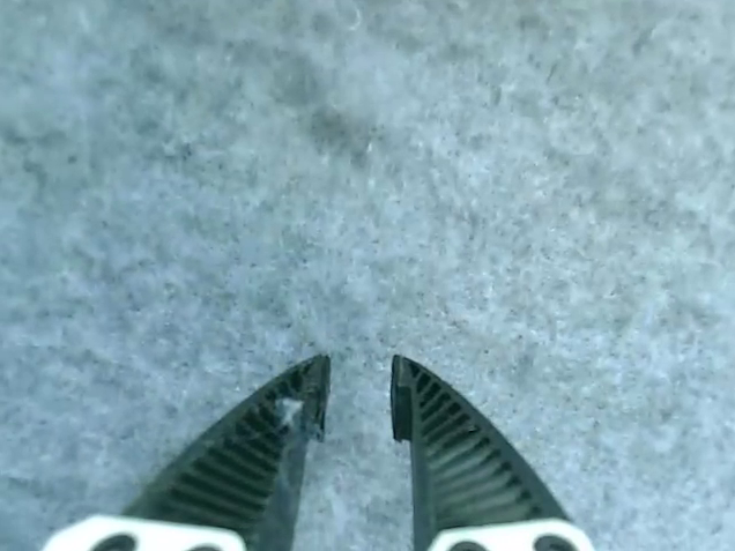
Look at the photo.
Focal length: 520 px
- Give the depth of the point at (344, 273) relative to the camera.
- 135 mm, roughly.
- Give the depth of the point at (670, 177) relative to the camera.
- 148 mm, roughly.
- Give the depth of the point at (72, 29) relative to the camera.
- 133 mm, roughly.
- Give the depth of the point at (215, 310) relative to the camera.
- 131 mm, roughly.
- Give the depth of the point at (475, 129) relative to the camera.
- 143 mm, roughly.
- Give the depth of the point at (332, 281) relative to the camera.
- 135 mm, roughly.
